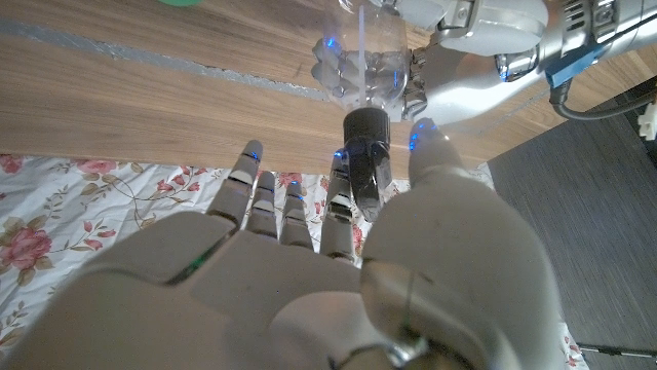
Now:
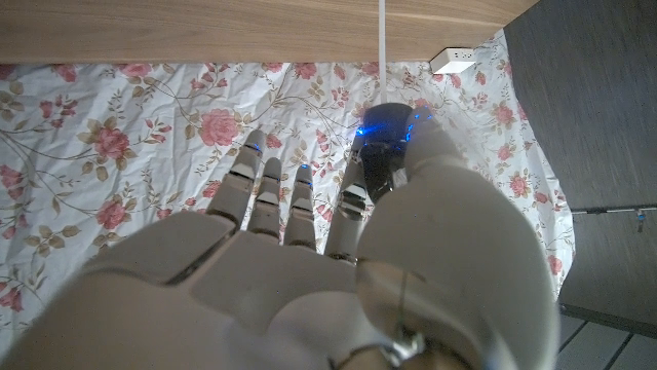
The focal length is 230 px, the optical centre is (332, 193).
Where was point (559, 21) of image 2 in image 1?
[533, 153]
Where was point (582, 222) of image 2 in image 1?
[596, 363]
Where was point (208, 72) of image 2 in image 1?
[182, 174]
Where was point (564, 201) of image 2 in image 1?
[578, 353]
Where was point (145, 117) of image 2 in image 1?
[85, 219]
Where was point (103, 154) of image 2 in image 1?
[6, 262]
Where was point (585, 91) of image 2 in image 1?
[568, 218]
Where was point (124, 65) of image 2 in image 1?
[85, 161]
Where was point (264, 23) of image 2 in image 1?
[248, 139]
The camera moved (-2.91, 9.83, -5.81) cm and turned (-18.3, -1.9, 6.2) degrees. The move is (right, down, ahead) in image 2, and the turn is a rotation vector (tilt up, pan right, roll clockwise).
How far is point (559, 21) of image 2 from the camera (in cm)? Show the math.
In image 1: (533, 153)
Lens distortion: small, but non-square pixels can throw off triangulation
Depth: about 139.7 cm
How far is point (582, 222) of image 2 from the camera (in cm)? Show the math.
In image 1: (596, 363)
Lens distortion: small, but non-square pixels can throw off triangulation
Depth: about 149.2 cm
